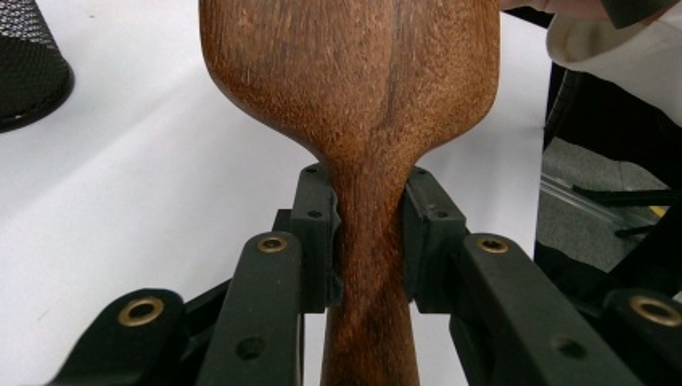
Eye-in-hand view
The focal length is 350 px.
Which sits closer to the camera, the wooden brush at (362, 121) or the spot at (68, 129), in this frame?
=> Between the wooden brush at (362, 121) and the spot at (68, 129), the one closer to the camera is the wooden brush at (362, 121).
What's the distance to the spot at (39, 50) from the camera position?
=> The picture puts the spot at (39, 50) at a depth of 187 millimeters.
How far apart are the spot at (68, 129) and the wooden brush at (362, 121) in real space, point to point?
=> The straight-line distance between the spot at (68, 129) and the wooden brush at (362, 121) is 192 millimeters.
